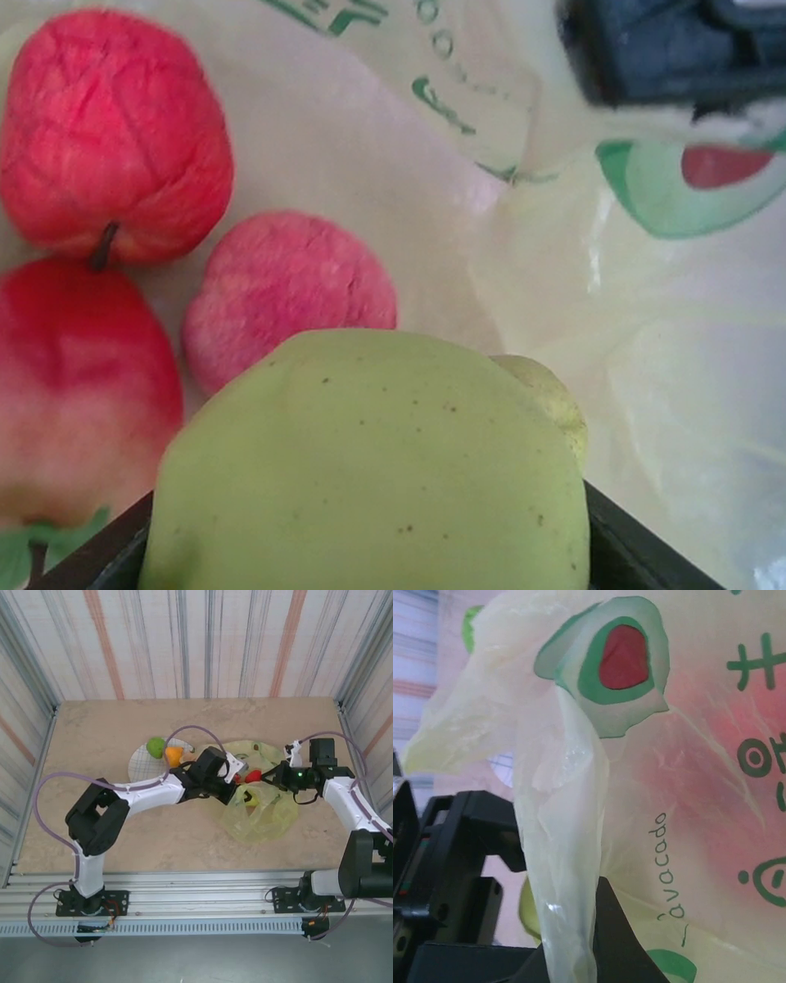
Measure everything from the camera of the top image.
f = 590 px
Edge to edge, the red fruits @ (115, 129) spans 2.2 in.
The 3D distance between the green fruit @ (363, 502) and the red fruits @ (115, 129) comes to 4.4 in.
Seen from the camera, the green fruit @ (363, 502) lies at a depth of 2.8 in.
